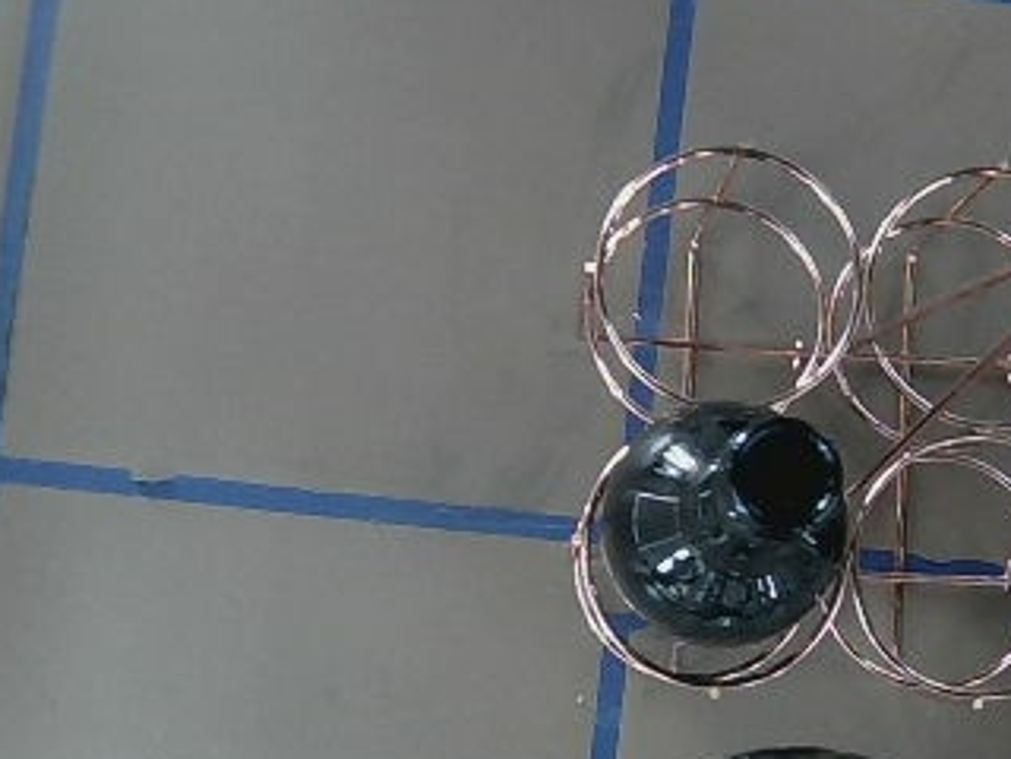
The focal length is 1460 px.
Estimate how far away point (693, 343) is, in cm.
58.0
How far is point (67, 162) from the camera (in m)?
0.56
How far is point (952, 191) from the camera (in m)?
0.60
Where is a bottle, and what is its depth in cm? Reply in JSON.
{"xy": [721, 507], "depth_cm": 32.9}
